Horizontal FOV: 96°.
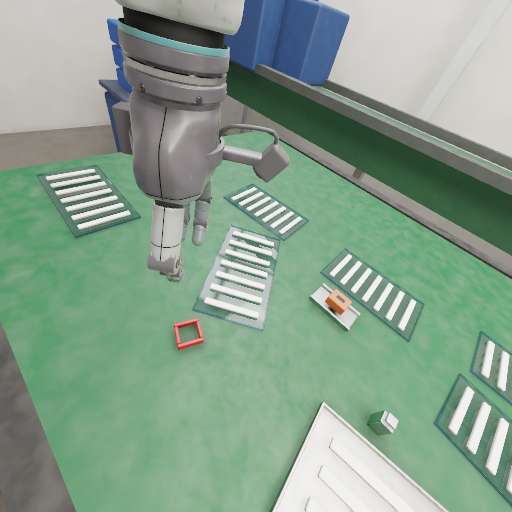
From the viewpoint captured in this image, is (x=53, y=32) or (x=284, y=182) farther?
(x=53, y=32)

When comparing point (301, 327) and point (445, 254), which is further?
point (445, 254)

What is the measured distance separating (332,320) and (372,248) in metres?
0.407

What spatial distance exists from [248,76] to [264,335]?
197.0 cm

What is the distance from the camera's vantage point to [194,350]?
1.639ft

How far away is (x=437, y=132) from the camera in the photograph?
1.430m

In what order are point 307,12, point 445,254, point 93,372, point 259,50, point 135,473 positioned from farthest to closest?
point 259,50 → point 307,12 → point 445,254 → point 93,372 → point 135,473

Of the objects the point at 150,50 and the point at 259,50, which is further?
the point at 259,50

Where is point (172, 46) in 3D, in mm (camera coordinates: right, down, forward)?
(-40, -101, 110)

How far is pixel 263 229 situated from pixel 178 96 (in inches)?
27.49

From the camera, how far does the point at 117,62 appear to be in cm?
164.4

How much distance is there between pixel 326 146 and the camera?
1.566m

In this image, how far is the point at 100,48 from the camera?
2188 millimetres

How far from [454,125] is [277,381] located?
6.860 feet

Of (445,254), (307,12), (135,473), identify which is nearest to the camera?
(135,473)

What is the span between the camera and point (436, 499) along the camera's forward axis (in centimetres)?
41.8

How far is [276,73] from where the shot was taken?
58.57 inches

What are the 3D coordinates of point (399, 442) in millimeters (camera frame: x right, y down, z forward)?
(292, 380, 466)

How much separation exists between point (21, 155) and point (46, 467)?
2.600 meters

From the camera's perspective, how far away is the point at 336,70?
76.08 inches

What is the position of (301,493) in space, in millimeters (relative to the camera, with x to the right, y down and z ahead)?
(76, 397, 382)

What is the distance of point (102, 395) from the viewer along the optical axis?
0.415 m

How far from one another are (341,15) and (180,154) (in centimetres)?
206.1
